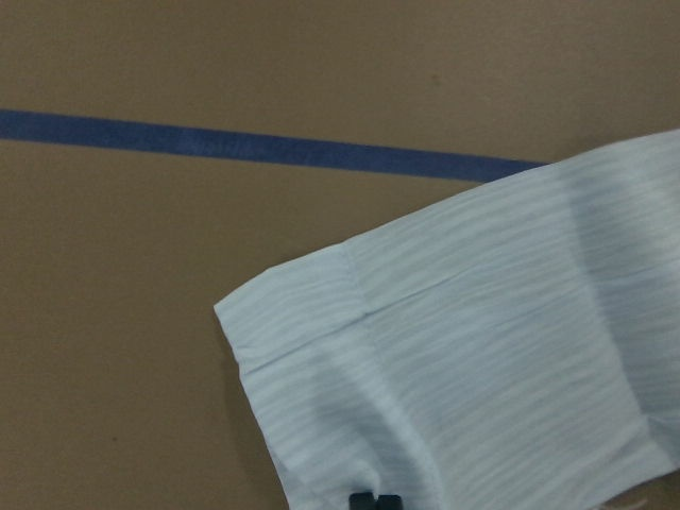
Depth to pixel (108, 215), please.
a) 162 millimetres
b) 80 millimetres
a)

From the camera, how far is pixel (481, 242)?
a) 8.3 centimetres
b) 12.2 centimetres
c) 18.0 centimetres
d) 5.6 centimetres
c)

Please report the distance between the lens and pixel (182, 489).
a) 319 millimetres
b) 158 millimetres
b)

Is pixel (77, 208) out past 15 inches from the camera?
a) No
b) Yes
a)

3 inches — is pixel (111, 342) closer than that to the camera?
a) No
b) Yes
a)

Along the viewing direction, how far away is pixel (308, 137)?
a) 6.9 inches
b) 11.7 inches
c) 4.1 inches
a)

